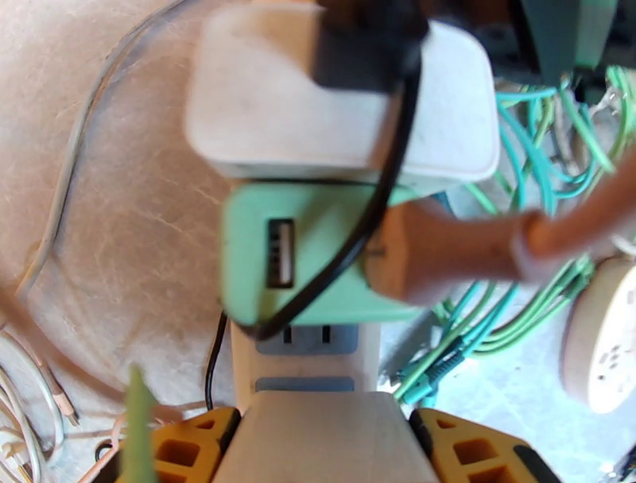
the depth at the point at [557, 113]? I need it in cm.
13.4cm
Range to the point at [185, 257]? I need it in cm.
12.9cm
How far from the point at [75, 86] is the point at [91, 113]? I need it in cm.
2.5cm
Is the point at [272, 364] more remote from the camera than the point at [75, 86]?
no
